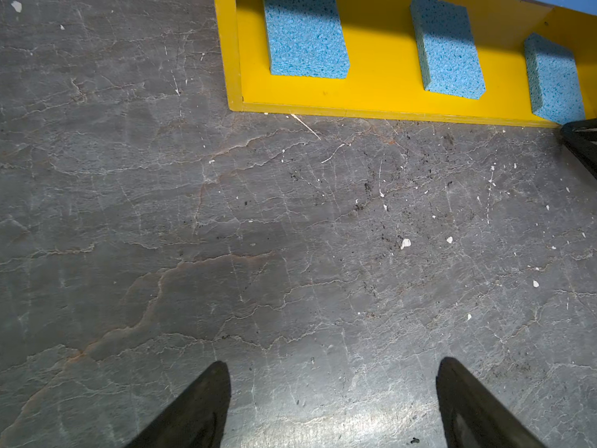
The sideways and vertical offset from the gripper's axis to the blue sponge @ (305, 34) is 0.028 meters to the left and 0.128 meters up.
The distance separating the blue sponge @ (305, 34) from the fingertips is 0.277 meters.
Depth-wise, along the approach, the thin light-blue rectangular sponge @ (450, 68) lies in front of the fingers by 0.283 meters.
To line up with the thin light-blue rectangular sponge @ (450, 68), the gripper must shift right.
